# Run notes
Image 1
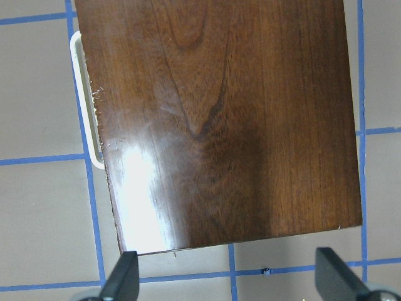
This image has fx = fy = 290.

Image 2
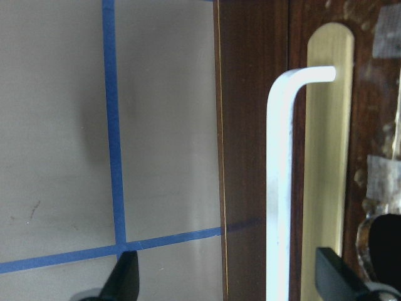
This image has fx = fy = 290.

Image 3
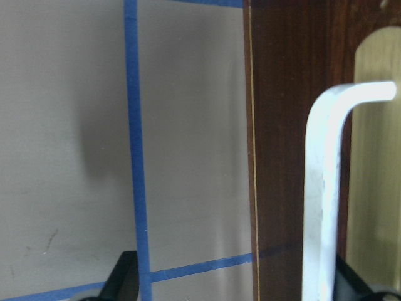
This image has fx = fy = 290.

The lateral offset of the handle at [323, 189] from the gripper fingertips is 0.04 m to the right.
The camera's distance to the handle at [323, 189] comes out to 0.12 m.
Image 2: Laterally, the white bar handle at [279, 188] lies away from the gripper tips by 0.03 m to the right.
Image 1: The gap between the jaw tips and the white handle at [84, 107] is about 0.27 m.
